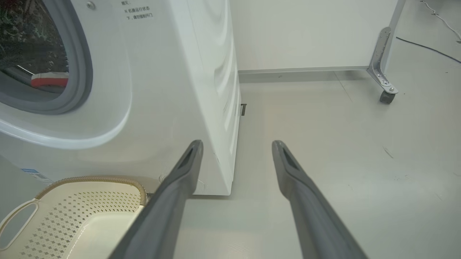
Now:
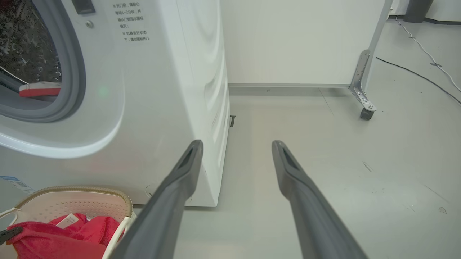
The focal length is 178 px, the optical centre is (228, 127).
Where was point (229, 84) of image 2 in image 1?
[239, 71]
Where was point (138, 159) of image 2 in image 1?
[150, 148]
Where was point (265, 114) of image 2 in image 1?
[278, 101]
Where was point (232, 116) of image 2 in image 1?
[243, 104]
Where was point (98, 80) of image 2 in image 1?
[103, 67]
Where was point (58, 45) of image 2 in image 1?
[61, 32]
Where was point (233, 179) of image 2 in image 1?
[245, 168]
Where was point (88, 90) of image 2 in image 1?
[94, 79]
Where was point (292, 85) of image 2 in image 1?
[306, 69]
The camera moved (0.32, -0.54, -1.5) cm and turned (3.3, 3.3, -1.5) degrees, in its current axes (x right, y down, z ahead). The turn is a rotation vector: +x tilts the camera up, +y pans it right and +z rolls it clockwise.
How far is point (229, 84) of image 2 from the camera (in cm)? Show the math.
Same point in image 1: (239, 71)
Lens distortion: small
With the camera's turn undone = (239, 71) rotated by (-3.3, -3.3, 1.5) degrees = (230, 82)
Shift in y = 82 − 84 = -2 px, too small to triangulate
Depth ≈ 82.6 cm
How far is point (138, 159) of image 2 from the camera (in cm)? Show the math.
Same point in image 1: (150, 148)
Lens distortion: small
With the camera's turn undone = (150, 148) rotated by (-3.3, -3.3, 1.5) degrees = (136, 157)
Shift in x = 136 − 138 = -2 px, too small to triangulate
Depth ≈ 32.1 cm
